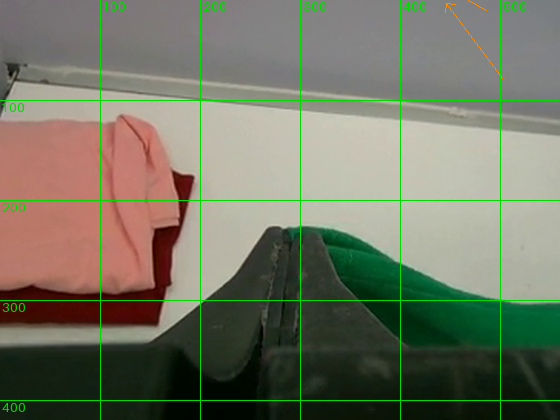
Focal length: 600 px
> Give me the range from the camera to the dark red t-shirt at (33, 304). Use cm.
59.7 cm
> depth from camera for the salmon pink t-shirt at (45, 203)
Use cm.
62.7 cm
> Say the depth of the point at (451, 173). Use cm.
77.7 cm
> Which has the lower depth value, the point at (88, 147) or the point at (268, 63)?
the point at (88, 147)
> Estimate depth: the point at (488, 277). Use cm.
69.5 cm
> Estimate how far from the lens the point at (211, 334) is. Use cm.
8.6 cm
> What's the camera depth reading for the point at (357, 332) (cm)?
8.4 cm
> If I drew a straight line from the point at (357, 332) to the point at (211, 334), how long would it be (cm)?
2.0 cm
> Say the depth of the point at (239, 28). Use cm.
74.9 cm
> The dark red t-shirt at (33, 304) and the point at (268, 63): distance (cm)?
41.0 cm
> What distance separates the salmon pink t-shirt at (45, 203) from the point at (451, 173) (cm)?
48.9 cm
